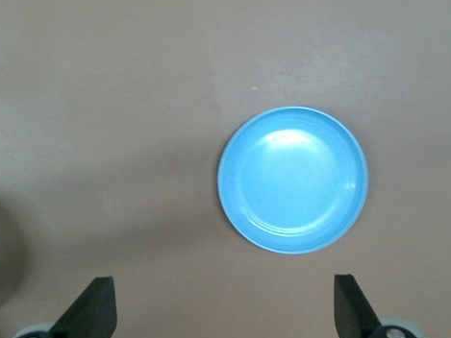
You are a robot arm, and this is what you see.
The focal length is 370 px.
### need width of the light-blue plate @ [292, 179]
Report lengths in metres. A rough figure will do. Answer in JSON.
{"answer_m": 0.20}

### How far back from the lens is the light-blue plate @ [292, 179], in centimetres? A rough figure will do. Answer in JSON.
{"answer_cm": 51}

